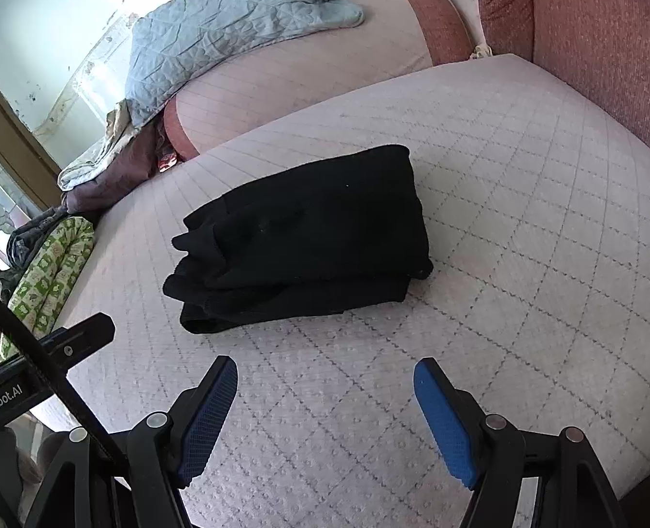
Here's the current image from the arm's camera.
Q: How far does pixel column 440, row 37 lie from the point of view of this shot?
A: 45.2 cm.
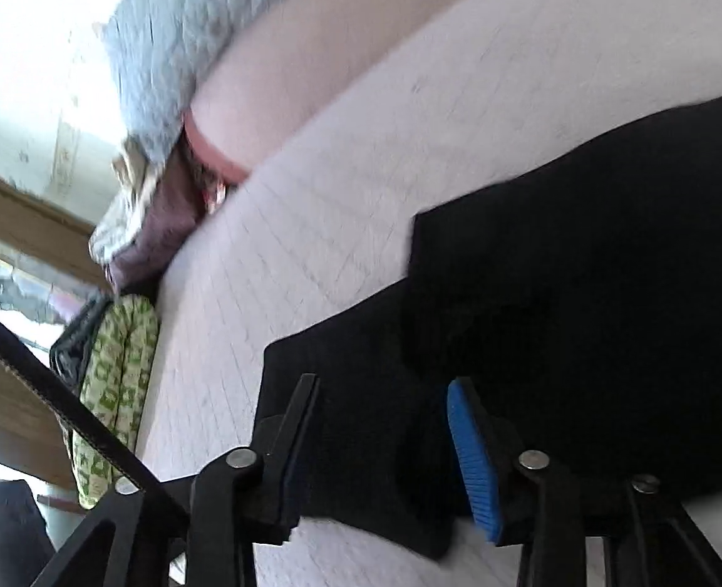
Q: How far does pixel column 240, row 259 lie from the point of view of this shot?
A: 51.1 cm.
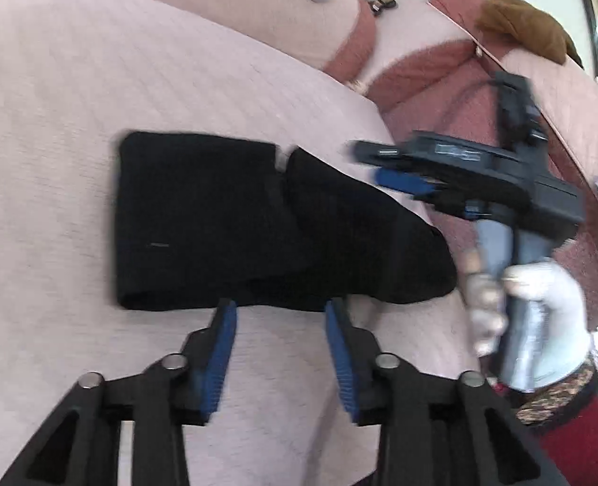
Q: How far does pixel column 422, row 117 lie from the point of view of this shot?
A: 65.8 cm.
